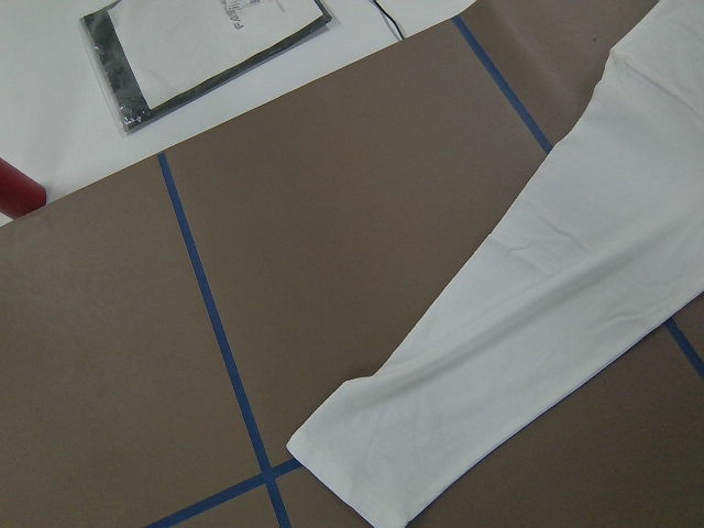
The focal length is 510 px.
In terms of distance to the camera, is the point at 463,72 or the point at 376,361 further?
the point at 463,72

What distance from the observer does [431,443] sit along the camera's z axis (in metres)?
0.471

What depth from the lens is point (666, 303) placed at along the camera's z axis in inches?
19.01

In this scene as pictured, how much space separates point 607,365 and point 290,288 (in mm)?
317

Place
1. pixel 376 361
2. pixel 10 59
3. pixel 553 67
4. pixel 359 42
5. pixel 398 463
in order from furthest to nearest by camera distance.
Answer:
pixel 10 59 > pixel 359 42 > pixel 553 67 > pixel 376 361 > pixel 398 463

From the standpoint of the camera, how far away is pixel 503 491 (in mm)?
453

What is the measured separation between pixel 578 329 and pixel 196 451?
38.7 cm

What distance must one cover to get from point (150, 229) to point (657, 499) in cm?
57.2

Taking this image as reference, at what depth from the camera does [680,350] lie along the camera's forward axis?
467mm

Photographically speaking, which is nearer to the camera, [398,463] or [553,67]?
[398,463]

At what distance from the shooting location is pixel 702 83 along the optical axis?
55.2 centimetres

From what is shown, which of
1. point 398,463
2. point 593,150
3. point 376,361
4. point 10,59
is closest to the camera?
point 398,463

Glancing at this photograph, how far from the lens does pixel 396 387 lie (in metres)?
0.491

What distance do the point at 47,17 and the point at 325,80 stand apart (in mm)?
611

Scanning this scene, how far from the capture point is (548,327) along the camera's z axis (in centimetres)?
49.1

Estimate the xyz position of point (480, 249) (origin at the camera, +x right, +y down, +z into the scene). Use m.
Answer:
(0.131, -0.018, 0.526)

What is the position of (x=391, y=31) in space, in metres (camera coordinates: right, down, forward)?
(0.058, -0.355, 0.771)

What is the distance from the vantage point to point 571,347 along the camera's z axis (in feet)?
1.581

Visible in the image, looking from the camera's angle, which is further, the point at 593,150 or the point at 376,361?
the point at 593,150

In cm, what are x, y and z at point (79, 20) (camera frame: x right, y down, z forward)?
(-47.3, -42.8, 88.3)

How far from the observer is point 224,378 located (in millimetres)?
521

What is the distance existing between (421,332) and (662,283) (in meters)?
0.235

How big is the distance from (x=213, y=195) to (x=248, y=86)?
0.264 m
